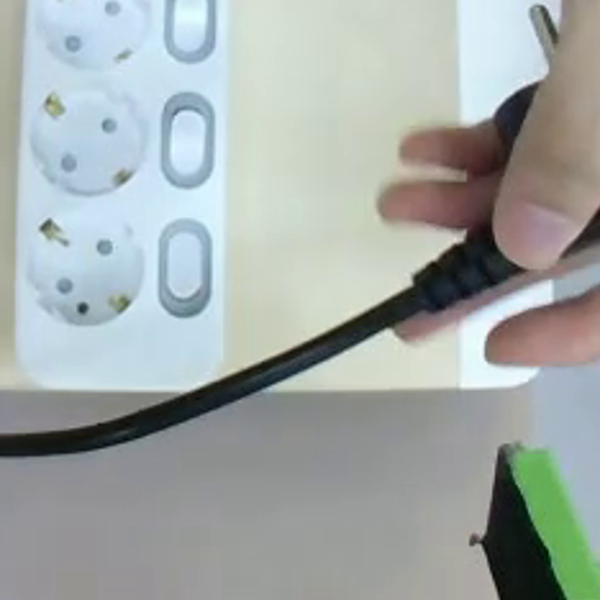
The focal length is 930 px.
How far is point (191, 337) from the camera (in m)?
0.302
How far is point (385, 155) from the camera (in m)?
0.356
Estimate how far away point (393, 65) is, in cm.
35.8
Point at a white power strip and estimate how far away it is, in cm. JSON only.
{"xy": [121, 196], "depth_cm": 30.4}
